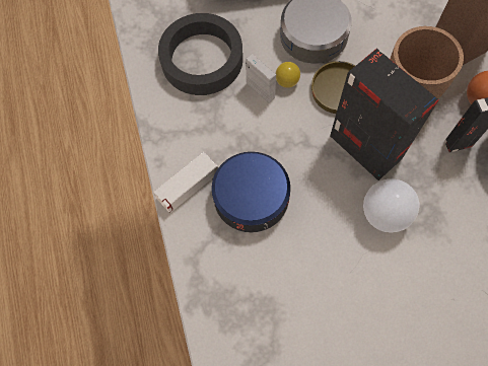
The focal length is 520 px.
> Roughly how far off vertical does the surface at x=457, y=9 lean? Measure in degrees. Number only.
0
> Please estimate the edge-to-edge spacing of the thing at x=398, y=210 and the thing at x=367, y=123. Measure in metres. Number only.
0.012
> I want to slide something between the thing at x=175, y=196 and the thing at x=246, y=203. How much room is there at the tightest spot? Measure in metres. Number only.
0.005
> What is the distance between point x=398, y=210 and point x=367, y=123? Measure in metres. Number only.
0.093
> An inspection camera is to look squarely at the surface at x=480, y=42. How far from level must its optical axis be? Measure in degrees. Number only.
0
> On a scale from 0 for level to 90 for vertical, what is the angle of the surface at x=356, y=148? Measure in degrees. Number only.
90
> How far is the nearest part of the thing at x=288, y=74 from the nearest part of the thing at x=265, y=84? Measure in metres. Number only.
0.012
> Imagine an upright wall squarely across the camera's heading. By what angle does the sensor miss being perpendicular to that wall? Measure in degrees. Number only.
22
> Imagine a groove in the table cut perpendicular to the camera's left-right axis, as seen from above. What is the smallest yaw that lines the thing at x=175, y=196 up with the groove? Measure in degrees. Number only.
52
